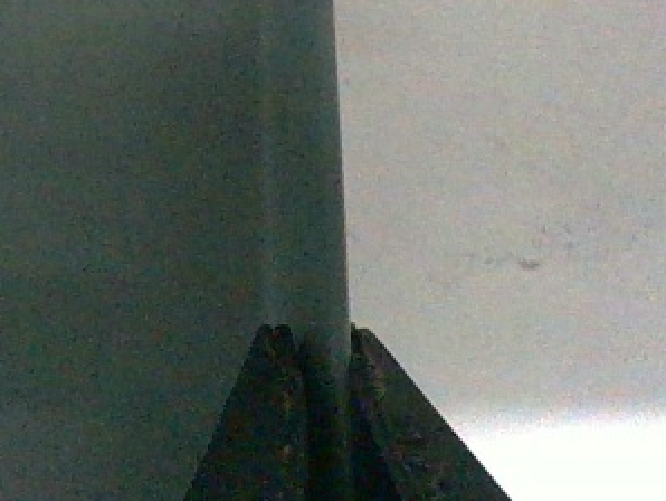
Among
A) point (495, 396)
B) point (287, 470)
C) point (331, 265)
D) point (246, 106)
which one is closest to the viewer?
point (287, 470)

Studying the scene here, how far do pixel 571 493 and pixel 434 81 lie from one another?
10.2 cm

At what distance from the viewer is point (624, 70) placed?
23.2 cm

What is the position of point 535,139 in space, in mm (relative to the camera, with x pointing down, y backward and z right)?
(-27, -223, 49)

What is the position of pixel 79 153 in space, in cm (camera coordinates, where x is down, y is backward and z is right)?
(-1.3, -11.8, -3.5)

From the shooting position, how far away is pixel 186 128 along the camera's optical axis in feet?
0.394

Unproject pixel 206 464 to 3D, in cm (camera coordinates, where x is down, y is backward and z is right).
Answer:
(1.8, -7.8, -1.1)

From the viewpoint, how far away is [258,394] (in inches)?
3.41

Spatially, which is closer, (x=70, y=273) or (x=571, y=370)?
(x=70, y=273)

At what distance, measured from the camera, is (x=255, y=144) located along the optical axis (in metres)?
0.119

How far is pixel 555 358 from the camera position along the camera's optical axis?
0.655ft

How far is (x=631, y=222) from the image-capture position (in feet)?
0.701

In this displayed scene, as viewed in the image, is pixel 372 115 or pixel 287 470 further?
pixel 372 115

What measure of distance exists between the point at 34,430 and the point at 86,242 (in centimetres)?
2.4

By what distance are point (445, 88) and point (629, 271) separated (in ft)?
0.203

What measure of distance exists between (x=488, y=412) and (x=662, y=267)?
0.174ft

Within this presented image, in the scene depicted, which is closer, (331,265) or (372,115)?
(331,265)

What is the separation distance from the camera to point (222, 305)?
0.364 feet

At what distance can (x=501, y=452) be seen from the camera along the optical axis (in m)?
0.191

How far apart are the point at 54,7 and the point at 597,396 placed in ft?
0.443

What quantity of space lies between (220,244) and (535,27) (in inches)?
6.03

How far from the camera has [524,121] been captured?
0.739 ft

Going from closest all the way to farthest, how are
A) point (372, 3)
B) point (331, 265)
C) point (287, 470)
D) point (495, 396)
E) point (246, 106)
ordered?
point (287, 470) → point (331, 265) → point (246, 106) → point (495, 396) → point (372, 3)
